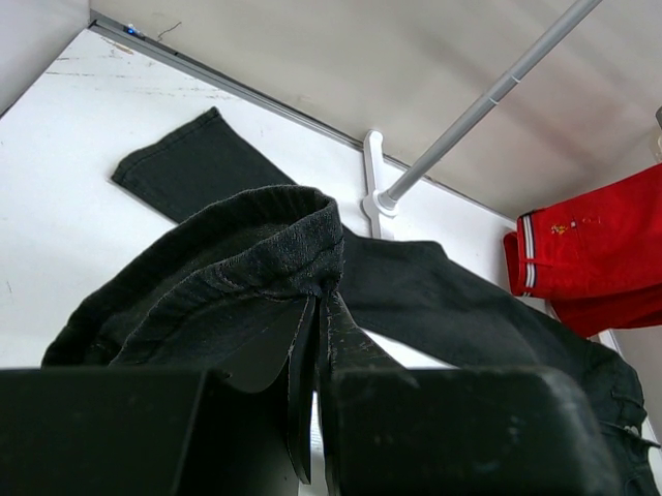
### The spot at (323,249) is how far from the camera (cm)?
Looks like 14.6 centimeters.

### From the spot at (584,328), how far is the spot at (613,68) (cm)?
That's roughly 44.7 centimeters.

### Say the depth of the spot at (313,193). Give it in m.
The camera is 0.162 meters from the spot at (313,193).

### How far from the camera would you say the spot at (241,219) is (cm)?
The depth is 17.3 centimeters.

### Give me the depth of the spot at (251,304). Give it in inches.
The camera is 6.0 inches from the spot at (251,304).

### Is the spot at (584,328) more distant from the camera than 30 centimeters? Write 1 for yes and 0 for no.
1

